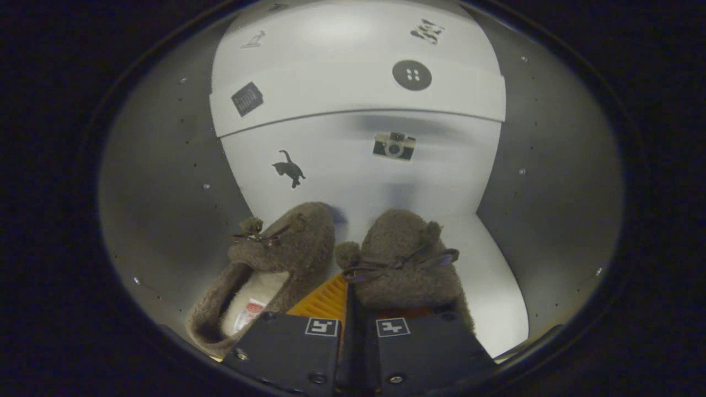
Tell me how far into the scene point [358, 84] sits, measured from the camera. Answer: Maybe 5 inches.
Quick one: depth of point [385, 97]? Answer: 6 inches, roughly.
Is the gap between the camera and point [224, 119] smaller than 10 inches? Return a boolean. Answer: True
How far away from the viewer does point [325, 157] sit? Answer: Point [325, 157] sits about 8 inches away.
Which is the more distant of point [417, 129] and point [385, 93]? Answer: Point [417, 129] is more distant.
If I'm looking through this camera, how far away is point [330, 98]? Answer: 6 inches or so.
